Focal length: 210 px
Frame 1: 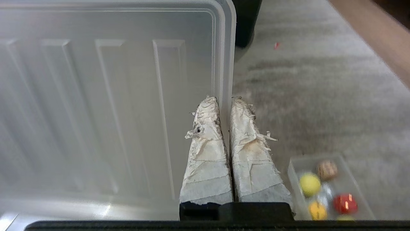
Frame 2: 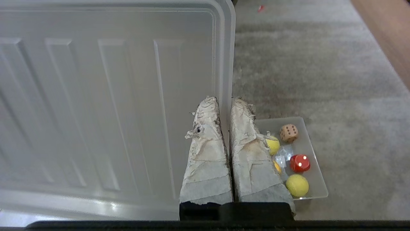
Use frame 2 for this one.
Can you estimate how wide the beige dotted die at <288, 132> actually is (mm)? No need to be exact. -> 60
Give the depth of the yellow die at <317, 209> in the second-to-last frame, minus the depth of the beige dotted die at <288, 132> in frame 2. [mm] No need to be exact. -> -101
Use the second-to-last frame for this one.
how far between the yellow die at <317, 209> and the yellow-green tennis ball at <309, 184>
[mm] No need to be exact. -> 75
